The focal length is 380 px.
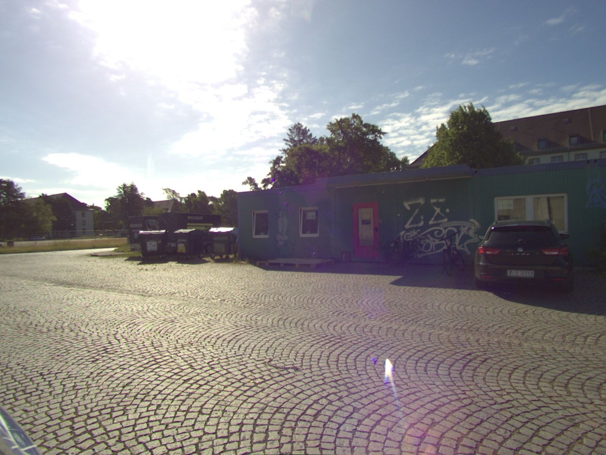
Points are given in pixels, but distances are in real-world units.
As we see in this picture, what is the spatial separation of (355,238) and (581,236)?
6.75 meters

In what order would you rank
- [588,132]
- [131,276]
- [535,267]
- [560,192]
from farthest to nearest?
[588,132], [131,276], [560,192], [535,267]

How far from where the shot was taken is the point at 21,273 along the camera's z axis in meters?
15.1

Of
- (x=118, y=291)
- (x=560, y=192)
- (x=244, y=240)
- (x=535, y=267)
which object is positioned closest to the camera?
(x=535, y=267)

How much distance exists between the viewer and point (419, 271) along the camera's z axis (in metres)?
10.9

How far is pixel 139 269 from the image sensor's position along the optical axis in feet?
49.2

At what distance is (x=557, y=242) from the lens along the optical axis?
22.6ft

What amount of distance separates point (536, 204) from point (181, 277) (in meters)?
11.0

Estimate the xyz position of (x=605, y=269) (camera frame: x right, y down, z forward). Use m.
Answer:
(7.56, 1.03, 9.56)

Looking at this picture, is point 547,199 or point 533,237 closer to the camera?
point 533,237

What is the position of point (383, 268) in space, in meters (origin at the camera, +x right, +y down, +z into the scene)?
(2.54, 1.25, 12.02)

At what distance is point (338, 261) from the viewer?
14.4m

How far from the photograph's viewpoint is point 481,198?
11918 mm

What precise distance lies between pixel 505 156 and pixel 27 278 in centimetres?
3519

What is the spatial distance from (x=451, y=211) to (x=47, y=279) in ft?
45.5

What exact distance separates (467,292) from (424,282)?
4.47ft

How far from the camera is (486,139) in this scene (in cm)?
3467

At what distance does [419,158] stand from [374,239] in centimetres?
6207

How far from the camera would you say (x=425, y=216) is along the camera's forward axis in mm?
12829

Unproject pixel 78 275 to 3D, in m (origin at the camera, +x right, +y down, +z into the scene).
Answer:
(-8.18, 1.70, 13.68)

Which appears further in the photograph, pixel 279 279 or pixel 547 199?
pixel 547 199

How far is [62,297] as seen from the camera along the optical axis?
8788 millimetres

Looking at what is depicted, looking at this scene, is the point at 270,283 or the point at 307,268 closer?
the point at 270,283
